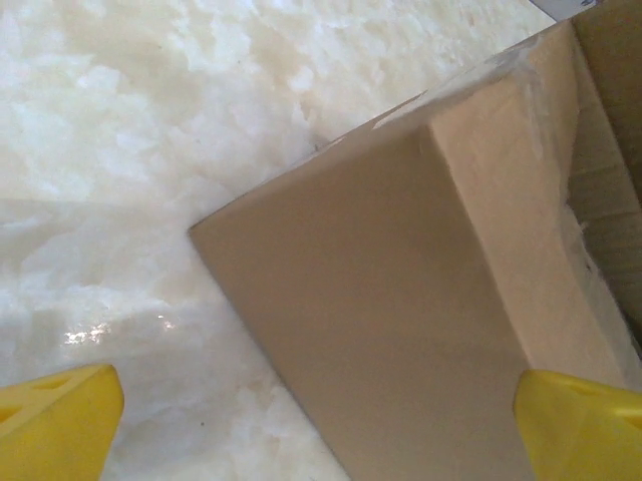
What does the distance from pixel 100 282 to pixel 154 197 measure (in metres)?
0.053

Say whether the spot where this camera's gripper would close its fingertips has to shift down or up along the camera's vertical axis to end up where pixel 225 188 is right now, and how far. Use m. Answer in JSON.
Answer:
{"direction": "up", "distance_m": 0.068}

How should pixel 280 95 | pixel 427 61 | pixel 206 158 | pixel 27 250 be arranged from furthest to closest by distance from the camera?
pixel 427 61, pixel 280 95, pixel 206 158, pixel 27 250

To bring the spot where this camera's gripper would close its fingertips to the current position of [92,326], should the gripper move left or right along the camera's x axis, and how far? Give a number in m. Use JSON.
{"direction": "left", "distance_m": 0.110}

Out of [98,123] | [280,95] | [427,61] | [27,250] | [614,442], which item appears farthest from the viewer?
[427,61]

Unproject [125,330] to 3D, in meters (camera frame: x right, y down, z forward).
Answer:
(-0.097, 0.044, 0.201)

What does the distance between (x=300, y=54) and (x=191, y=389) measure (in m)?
0.237

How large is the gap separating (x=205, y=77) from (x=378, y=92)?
15.3 centimetres

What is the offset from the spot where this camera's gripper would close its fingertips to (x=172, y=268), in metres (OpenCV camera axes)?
(-0.080, -0.021, 0.124)

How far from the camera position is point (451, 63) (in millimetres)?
400

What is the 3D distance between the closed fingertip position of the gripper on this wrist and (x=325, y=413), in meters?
0.148

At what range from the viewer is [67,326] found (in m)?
0.187

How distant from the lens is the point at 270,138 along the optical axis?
26.4 centimetres

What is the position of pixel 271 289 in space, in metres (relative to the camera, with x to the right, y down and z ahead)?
(-0.020, 0.021, 0.187)

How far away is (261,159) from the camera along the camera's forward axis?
0.849 ft

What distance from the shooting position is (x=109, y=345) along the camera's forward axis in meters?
0.196

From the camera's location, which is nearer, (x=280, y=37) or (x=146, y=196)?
(x=146, y=196)

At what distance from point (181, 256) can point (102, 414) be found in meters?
0.141

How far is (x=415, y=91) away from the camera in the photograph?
361mm

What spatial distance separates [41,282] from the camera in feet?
0.600

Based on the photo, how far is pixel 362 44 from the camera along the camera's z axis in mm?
327

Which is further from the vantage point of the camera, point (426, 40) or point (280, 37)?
point (426, 40)

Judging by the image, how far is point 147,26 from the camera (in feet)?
0.739

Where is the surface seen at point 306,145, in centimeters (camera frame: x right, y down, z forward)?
(-0.6, -7.0, 28.1)

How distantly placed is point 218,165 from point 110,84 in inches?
2.77

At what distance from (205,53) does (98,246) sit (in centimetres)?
13.4
